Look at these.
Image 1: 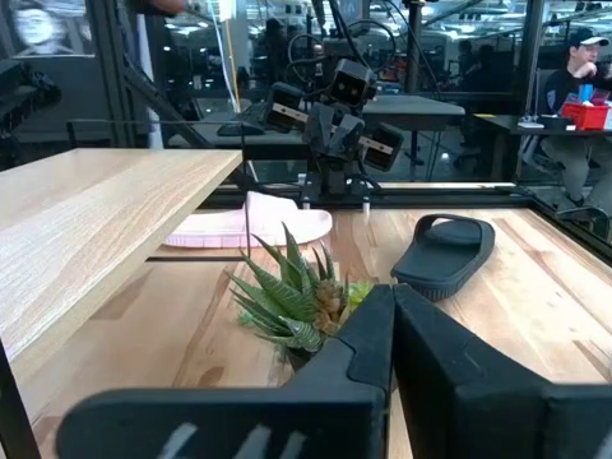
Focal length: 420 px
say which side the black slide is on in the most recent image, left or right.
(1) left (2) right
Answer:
2
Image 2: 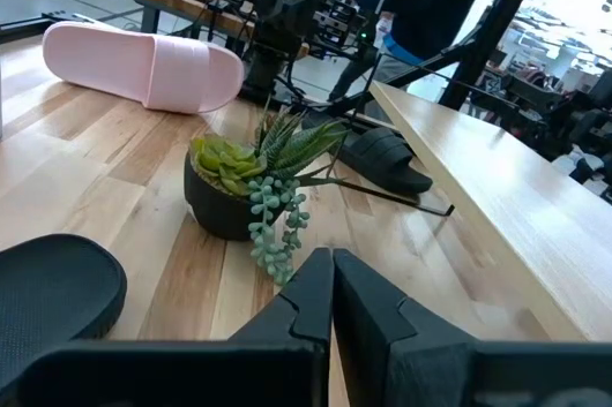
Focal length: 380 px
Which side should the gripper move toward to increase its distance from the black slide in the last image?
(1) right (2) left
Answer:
1
